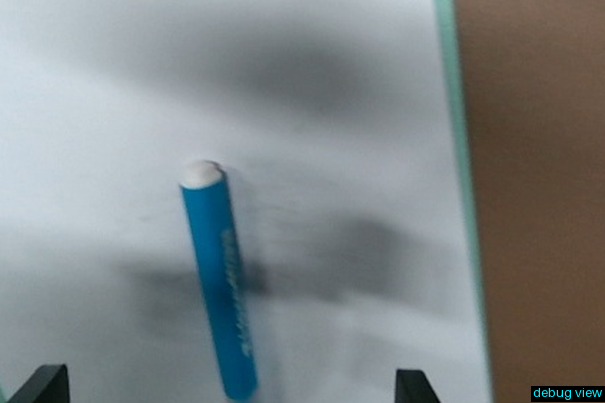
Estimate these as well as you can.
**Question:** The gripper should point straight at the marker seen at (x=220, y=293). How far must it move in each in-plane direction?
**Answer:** 9 millimetres left and 12 millimetres up in the end effector's frame.

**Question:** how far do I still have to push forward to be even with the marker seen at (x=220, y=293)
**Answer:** Looks like 47 millimetres.

